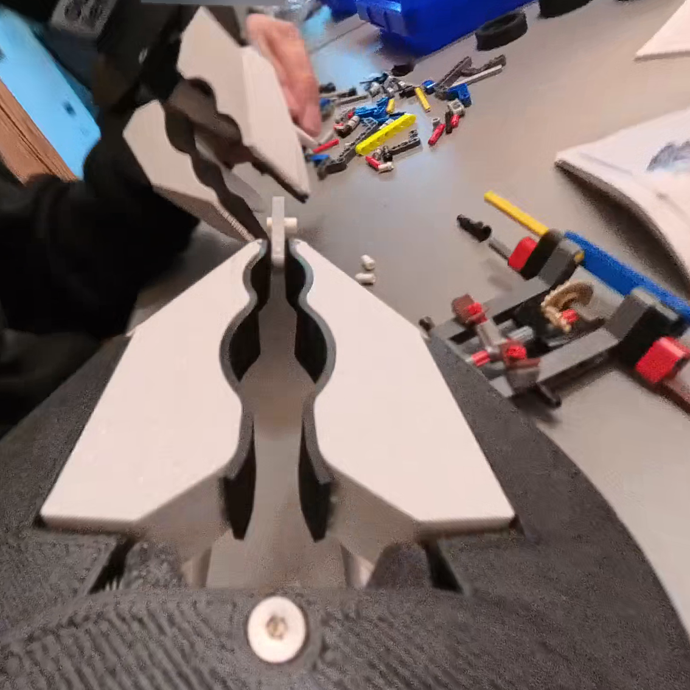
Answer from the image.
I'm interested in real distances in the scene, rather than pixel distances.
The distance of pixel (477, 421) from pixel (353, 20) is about 89 cm.
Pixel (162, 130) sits 19 cm from the camera.
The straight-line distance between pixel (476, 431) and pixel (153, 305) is 31 cm.
